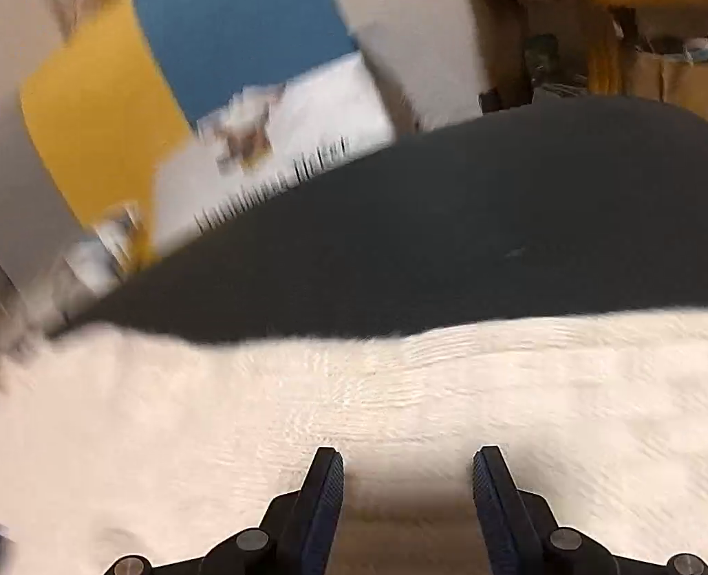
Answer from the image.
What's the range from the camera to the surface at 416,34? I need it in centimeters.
98.9 centimeters

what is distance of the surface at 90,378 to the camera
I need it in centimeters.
25.1 centimeters

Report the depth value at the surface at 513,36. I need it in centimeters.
92.8 centimeters

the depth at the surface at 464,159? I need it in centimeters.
26.5 centimeters

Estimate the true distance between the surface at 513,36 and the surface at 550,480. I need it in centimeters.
116.1 centimeters

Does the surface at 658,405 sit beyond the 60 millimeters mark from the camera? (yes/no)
yes

